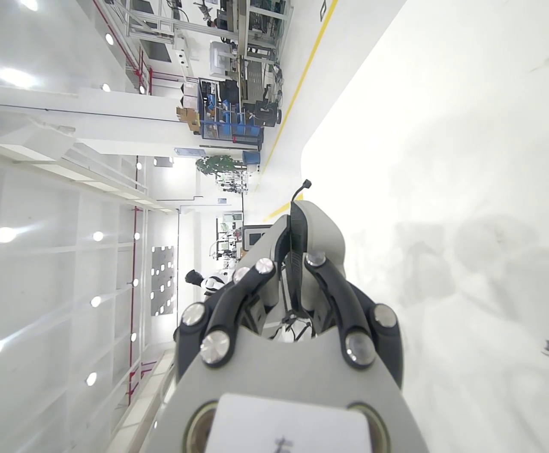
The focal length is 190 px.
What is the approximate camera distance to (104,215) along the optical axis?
492.5 cm

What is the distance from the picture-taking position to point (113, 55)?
488.2 cm

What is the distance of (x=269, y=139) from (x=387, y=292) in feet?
15.35

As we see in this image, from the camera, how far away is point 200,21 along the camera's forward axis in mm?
3372

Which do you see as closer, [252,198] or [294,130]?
[294,130]

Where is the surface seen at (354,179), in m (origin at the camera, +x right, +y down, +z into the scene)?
(0.119, -0.060, 0.360)

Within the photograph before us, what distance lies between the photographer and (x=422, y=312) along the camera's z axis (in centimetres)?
22.7

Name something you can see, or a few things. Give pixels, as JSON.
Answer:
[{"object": "thin black zip tie", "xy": [307, 183]}]

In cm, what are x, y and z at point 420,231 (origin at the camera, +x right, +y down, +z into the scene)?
(15.6, 2.4, 23.0)

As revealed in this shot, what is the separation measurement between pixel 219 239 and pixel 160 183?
9.070 ft

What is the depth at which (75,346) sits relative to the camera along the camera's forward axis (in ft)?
12.54

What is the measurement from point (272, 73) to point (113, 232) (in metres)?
5.68

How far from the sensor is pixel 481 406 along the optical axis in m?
0.17

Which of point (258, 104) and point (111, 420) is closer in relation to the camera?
point (258, 104)

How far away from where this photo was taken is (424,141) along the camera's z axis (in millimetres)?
226

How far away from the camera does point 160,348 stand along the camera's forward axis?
233.42 inches

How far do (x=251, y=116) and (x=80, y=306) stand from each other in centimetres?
550.6

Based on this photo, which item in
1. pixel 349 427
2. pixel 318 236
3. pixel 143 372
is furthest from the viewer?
pixel 143 372
